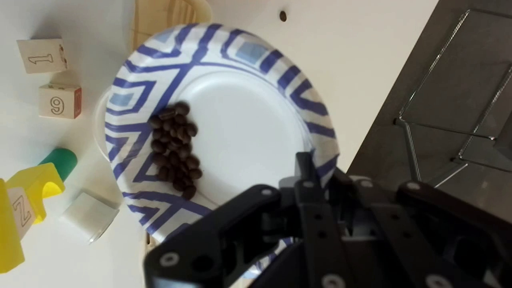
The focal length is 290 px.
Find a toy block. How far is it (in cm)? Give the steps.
Location: (41, 51)
Edges: (41, 39), (43, 72)
Apparent size = √((43 − 41)² + (72 − 39)²) = 33 px
True size ≈ 3.0 cm
Depth = focal length × true size ÷ apparent size = 290 × 3.0 ÷ 33 = 26.4 cm
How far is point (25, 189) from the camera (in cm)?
22.9
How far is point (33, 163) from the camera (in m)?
0.329
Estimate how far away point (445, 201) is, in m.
0.116
